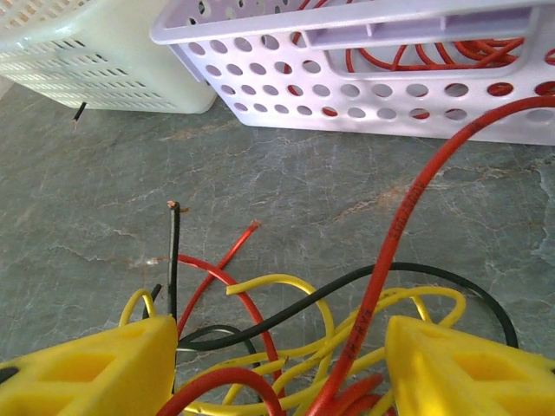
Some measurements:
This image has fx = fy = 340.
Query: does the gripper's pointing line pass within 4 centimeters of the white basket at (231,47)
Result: no
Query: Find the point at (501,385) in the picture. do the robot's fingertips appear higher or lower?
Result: higher
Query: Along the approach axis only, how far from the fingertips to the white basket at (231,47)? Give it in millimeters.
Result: 102
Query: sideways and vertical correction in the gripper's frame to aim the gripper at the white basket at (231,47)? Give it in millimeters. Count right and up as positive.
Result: -23, 70
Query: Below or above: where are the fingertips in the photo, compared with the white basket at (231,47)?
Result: below
